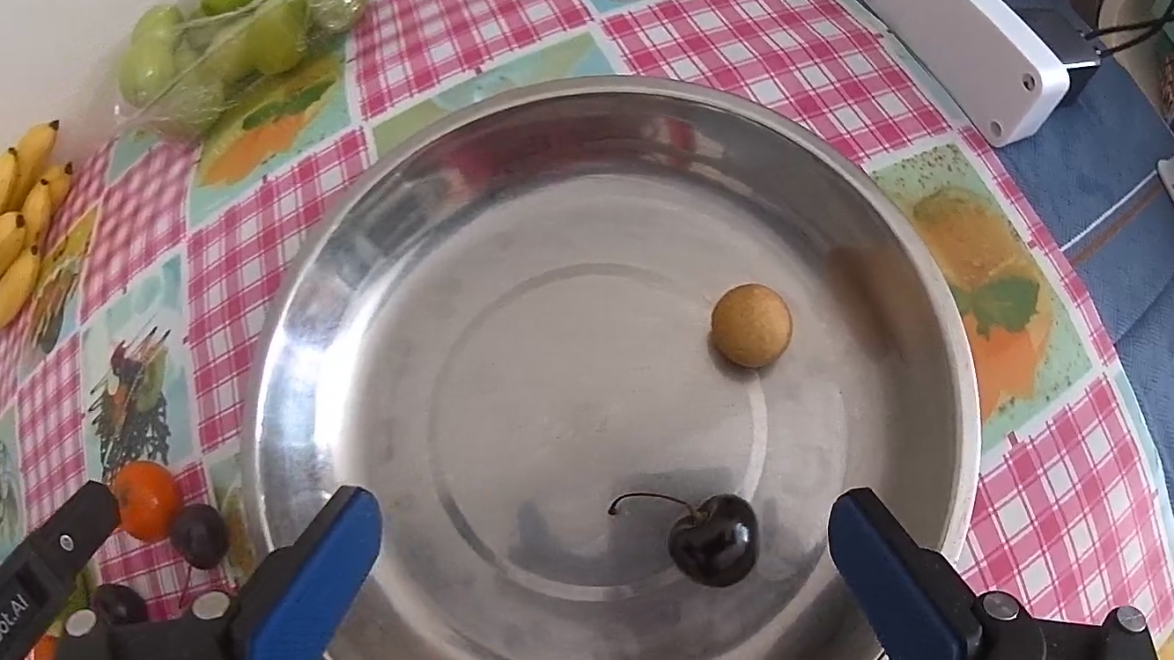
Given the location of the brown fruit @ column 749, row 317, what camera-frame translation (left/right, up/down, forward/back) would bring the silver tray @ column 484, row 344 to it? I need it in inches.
right: 3.4, up: 0.4, back: 1.2

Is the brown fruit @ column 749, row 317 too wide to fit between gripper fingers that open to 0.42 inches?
yes

